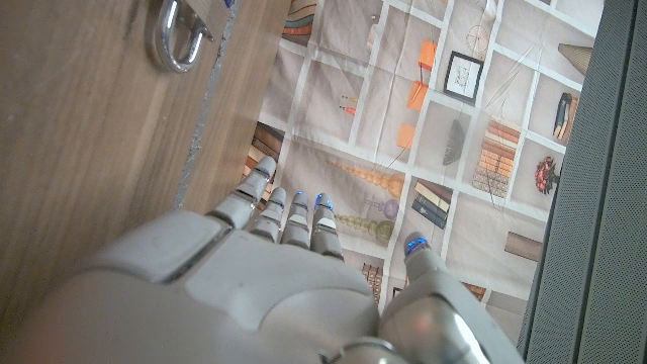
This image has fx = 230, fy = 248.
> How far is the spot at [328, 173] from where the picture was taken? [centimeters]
roughly 53.6 centimeters
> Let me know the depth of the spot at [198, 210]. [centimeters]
roughly 30.8 centimeters
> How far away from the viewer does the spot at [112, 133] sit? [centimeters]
roughly 14.0 centimeters
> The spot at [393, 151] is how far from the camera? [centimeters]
roughly 55.9 centimeters
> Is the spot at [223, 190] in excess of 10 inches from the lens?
yes
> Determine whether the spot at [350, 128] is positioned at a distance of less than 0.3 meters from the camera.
no
